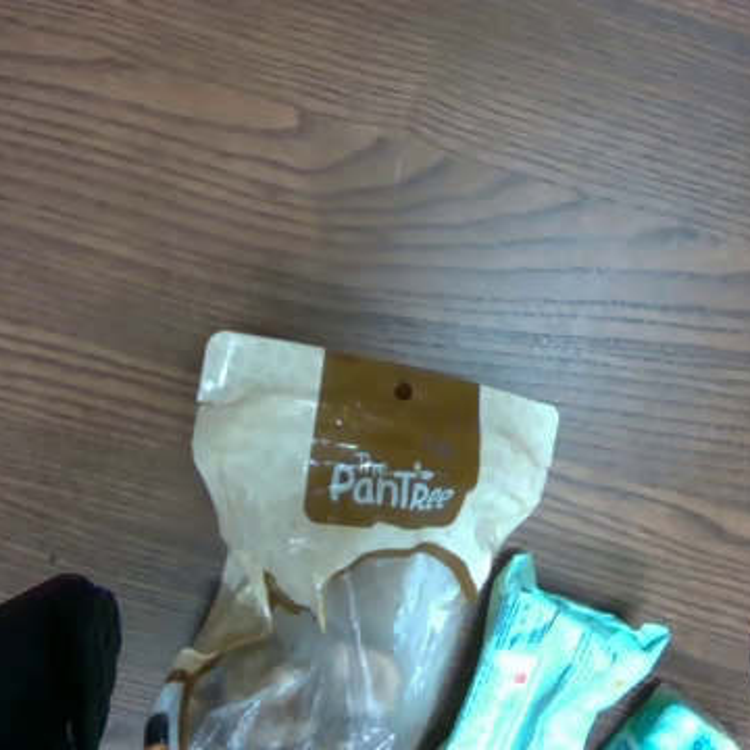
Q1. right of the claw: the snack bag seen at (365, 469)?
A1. No

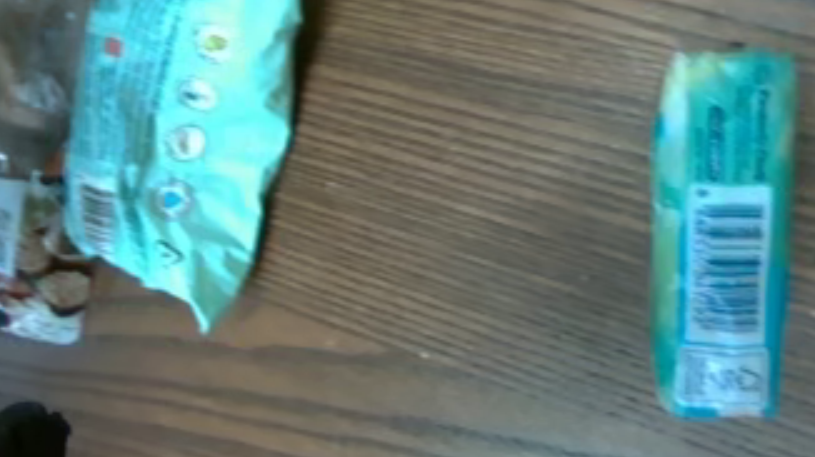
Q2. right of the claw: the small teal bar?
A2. Yes

